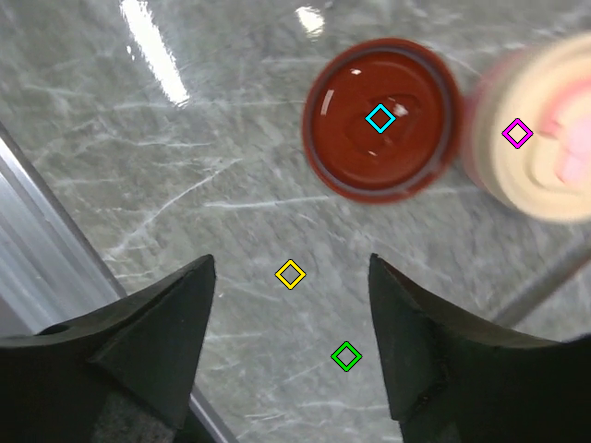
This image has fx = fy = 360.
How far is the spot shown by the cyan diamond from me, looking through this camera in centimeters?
26.9 cm
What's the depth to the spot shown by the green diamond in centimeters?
35.0 cm
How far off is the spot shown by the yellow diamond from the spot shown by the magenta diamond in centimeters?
20.1 cm
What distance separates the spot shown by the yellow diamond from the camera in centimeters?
31.9 cm
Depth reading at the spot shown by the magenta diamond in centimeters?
22.5 cm
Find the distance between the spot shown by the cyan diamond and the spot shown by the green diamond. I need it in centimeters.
22.4 cm
